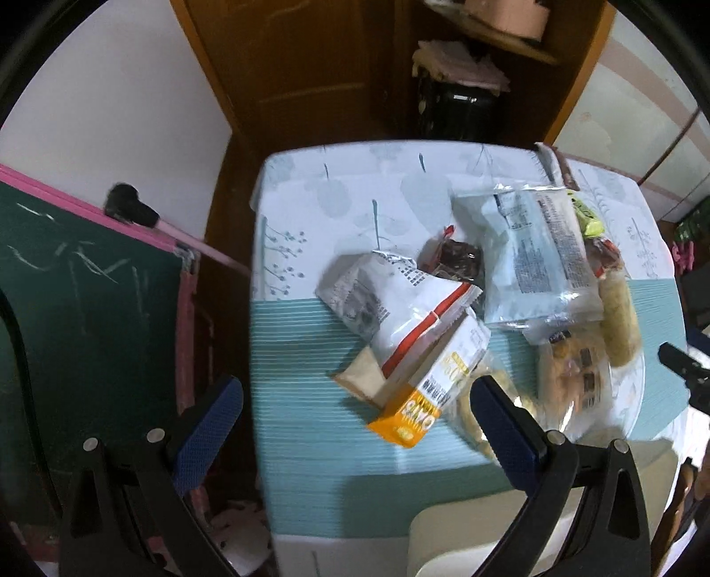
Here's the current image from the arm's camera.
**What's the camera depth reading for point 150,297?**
332 millimetres

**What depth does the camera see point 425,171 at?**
273 millimetres

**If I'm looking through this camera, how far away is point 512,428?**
72 millimetres

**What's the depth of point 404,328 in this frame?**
163 millimetres

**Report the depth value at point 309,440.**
208 millimetres

